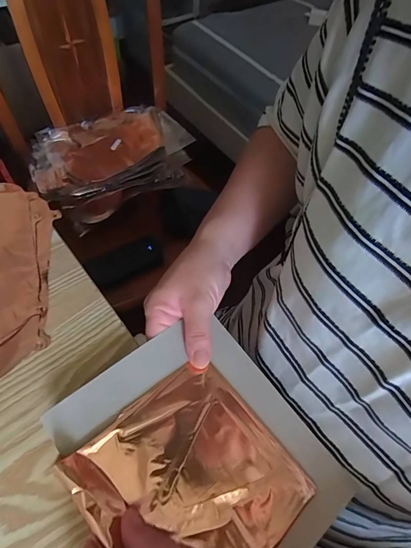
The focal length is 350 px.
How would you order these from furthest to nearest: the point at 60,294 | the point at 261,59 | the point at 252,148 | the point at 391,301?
1. the point at 261,59
2. the point at 252,148
3. the point at 60,294
4. the point at 391,301

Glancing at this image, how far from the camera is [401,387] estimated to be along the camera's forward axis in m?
0.22

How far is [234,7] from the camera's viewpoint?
7.347 feet

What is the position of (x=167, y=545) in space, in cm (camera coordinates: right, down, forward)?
(-2.4, 17.0, 21.9)

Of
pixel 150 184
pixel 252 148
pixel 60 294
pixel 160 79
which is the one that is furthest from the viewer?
pixel 160 79

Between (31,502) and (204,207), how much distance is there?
2.278ft

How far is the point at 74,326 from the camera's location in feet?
1.07

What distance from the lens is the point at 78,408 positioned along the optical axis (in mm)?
271

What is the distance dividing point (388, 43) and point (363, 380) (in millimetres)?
211

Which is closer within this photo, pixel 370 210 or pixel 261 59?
pixel 370 210

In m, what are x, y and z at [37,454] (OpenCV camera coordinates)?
(-0.130, 0.140, 0.271)

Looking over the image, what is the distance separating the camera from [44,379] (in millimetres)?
300

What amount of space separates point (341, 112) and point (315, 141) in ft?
0.10

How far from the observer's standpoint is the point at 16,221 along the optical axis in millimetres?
401

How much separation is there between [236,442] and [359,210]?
19.5 centimetres

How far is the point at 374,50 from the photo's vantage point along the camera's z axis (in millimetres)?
214

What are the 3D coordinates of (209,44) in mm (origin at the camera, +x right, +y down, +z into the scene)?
(16, -987, 1508)

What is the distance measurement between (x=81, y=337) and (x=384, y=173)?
275mm

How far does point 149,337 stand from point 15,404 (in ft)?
0.39

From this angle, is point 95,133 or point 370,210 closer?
point 370,210

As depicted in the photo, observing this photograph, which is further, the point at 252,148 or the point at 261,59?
the point at 261,59

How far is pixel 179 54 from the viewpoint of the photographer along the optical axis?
1.44 metres

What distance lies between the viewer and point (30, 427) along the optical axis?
0.28 metres
